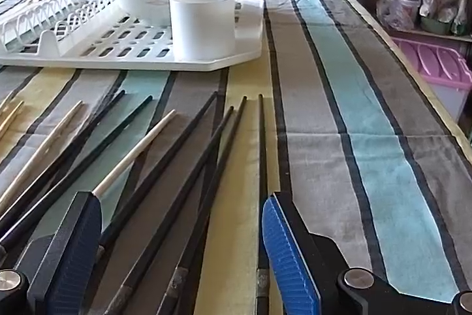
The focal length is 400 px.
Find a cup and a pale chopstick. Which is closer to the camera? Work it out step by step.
Cup: at (202, 15), depth ≈ 38.7 cm
Pale chopstick: at (36, 159), depth ≈ 28.1 cm
Depths: 28.1 < 38.7
Closer to the camera: pale chopstick
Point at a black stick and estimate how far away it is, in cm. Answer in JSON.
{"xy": [170, 301], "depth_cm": 17.9}
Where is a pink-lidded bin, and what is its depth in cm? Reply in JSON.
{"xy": [438, 65], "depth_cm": 128.2}
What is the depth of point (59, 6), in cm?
62.2
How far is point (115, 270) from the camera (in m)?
0.198
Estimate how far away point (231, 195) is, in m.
0.250
